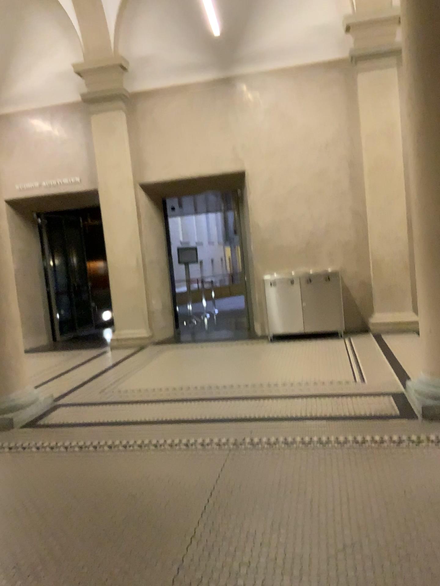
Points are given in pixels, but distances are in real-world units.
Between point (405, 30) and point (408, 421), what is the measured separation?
10.2 ft

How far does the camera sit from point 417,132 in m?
3.84

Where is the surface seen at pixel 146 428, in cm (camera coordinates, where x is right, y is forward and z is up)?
(-62, 422, -122)

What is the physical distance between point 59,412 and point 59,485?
1.56m

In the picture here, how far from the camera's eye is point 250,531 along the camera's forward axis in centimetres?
253

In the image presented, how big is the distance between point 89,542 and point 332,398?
2.65 meters

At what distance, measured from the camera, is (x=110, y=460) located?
3.61 m

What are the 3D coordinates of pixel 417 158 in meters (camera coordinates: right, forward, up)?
(1.57, 3.88, 1.02)

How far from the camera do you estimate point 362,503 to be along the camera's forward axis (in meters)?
2.68

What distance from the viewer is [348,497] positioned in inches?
109

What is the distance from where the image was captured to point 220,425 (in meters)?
4.12

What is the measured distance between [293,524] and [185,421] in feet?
6.23

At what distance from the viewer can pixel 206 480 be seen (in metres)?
3.13

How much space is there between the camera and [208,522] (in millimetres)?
2645

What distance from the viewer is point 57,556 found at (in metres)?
2.46

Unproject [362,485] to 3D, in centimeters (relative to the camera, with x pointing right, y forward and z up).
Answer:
(84, 288, -117)
